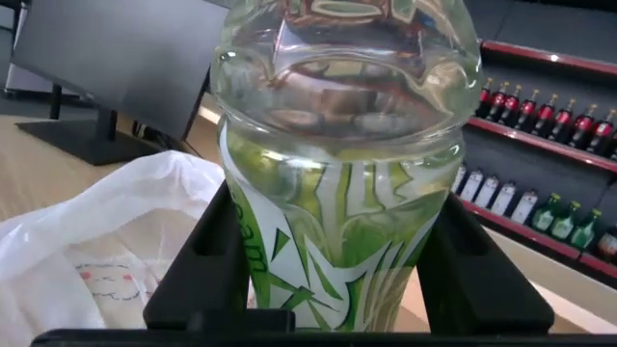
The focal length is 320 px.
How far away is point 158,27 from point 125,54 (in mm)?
102

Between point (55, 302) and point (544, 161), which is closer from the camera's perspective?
point (55, 302)

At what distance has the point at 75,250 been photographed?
0.39 m

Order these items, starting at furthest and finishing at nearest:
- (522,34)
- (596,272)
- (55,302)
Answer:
1. (522,34)
2. (596,272)
3. (55,302)

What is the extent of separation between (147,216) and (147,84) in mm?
350

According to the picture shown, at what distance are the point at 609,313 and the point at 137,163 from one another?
22.30 inches

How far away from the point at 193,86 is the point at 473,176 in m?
1.36

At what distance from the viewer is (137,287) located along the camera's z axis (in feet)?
1.24

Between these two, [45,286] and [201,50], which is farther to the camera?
[201,50]

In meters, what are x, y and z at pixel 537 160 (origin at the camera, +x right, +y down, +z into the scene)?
(1.071, -0.050, 1.438)

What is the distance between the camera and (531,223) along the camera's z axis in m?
1.39

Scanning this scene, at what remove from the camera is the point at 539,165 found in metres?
1.44

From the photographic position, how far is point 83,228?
0.40 m

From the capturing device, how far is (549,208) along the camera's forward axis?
1350 mm

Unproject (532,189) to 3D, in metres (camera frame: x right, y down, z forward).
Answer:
(1.061, 0.085, 1.456)

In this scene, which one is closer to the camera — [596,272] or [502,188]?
[596,272]

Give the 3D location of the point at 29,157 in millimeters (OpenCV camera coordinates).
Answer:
(-538, -27, 606)

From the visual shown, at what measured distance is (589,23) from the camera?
160.2 cm

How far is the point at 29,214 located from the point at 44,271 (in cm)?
6.7

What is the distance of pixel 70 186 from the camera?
0.55 meters

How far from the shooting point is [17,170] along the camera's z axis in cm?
55.6

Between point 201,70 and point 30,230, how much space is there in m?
0.42

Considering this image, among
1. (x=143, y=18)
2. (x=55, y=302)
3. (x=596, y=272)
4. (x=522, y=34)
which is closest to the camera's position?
(x=55, y=302)
